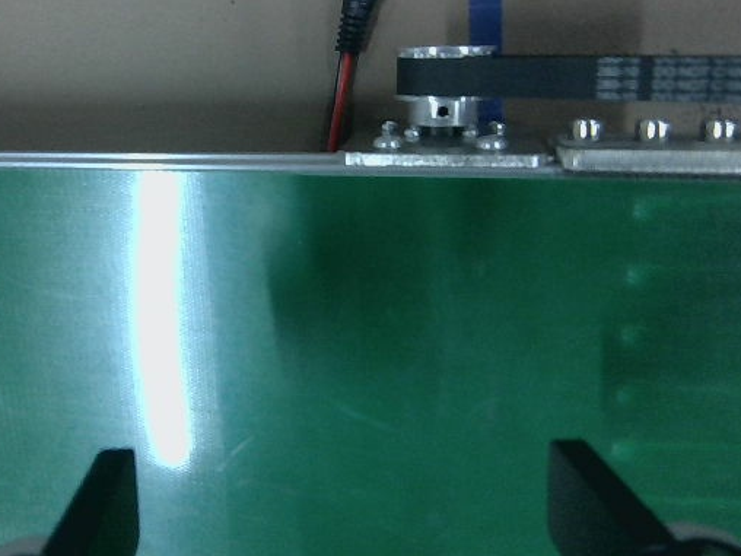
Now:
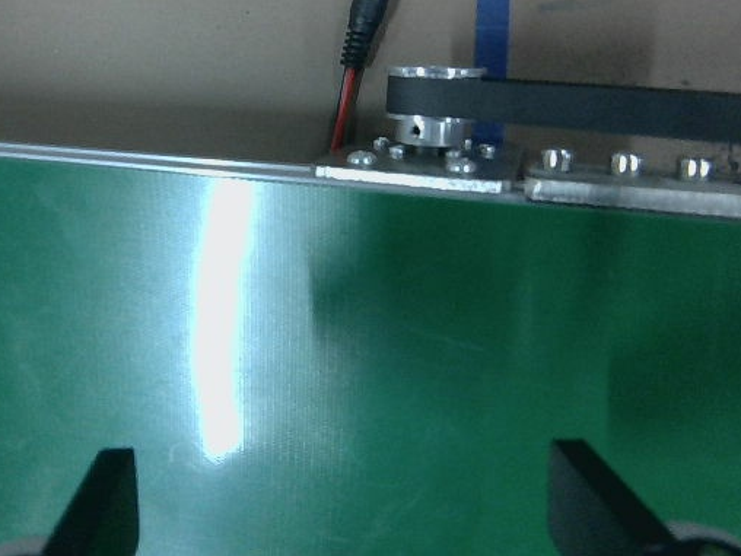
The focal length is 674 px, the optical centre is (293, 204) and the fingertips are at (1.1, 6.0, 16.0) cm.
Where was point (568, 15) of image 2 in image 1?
out of view
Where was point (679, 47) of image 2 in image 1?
[666, 16]
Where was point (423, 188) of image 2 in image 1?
[461, 168]
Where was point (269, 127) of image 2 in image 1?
[264, 119]
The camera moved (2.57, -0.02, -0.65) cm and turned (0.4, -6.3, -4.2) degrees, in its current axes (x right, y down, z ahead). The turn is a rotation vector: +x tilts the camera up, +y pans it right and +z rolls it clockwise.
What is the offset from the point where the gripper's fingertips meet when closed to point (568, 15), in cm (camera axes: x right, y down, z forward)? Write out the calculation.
Match in image 1: out of view, so can't triangulate
Depth ≈ 20.5 cm
Right of the camera = (x − centre x) × depth ÷ focal length = (568 − 293) × 20.5 ÷ 674 = 8.4 cm
Down from the camera = (y − centre y) × depth ÷ focal length = (15 − 204) × 20.5 ÷ 674 = -5.7 cm
From the fingertips = (right, down, depth) − fingertips = (8.4, -5.7, 20.5) − (1.1, 6.0, 16.0) = (7.3, -11.7, 4.5) cm
Is that point where the fingertips would close? no
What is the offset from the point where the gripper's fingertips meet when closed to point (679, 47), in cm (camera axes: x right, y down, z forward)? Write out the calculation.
Match in image 1: (666, 16)
Lens distortion: small
Without the rotation = (666, 16) rotated by (-0.4, 6.3, 4.2) degrees = (783, 40)
Parallax in x = 783 − 679 = 104 px
Pixels from centre = 783 − 293 = 490 px
Depth = (focal length × move right − pixels from centre × move ahead) ÷ parallax = (674 × 2.57 − 490 × (-0.65)) ÷ 104 = (1732.18 − (-318.5)) ÷ 104 = 2050.68 ÷ 104 = 19.7 cm
Right of the camera = (x − centre x) × depth ÷ focal length = (679 − 293) × 19.7 ÷ 674 = 11.3 cm
Down from the camera = (y − centre y) × depth ÷ focal length = (47 − 204) × 19.7 ÷ 674 = -4.6 cm
From the fingertips = (right, down, depth) − fingertips = (11.3, -4.6, 19.7) − (1.1, 6.0, 16.0) = (10.2, -10.6, 3.7) cm
Is that point where the fingertips would close? no
